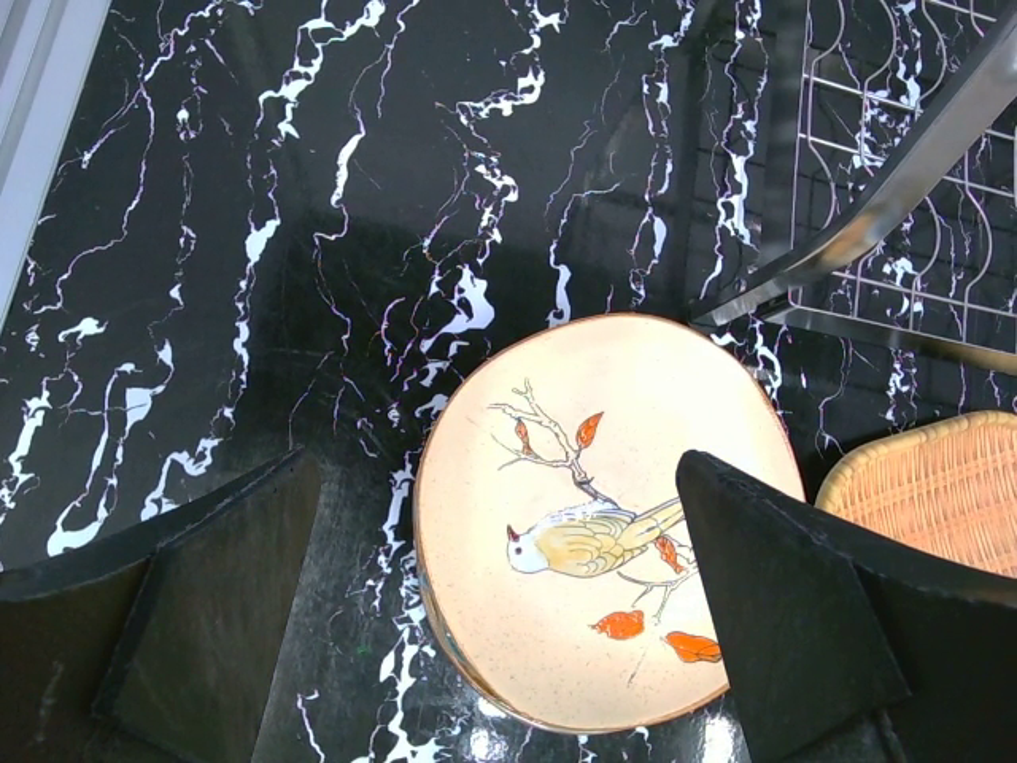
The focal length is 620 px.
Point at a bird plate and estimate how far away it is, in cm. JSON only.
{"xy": [563, 595], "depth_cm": 31.0}
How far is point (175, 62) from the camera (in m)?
0.353
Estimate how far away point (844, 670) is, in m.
0.079
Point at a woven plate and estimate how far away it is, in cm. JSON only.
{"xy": [933, 488], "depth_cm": 39.4}
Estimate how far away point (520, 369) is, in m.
0.307
